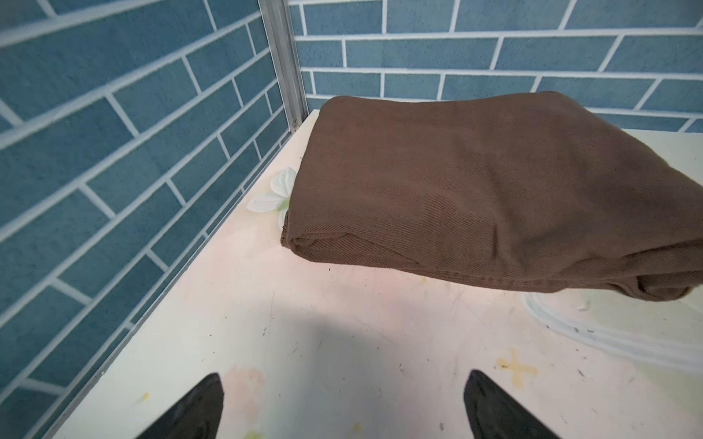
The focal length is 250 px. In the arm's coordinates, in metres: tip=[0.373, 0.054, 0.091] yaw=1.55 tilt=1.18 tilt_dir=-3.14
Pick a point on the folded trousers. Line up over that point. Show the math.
Folded trousers: pixel (475, 182)
Where the gripper would land: (348, 414)
Error right in the image: about 0.130 m
Error up in the image: about 0.169 m
Image right, in the arm's axes = (cos(yaw), sin(yaw)) = (cos(1.55), sin(1.55)) = (0.021, 1.000)
Image up, in the arm's axes = (-sin(yaw), cos(yaw)) = (-1.000, 0.021)
Move = error right * image right + error up * image up = 0.130 * (0.021, 1.000) + 0.169 * (-1.000, 0.021) = (-0.166, 0.134) m
Goal = tip + move = (0.373, 0.054) + (-0.166, 0.134) = (0.207, 0.188) m
Distance to move = sqrt((-0.166)^2 + 0.134^2) = 0.213 m
Already lined up (within 0.02 m)? 0.213 >= 0.02, so no
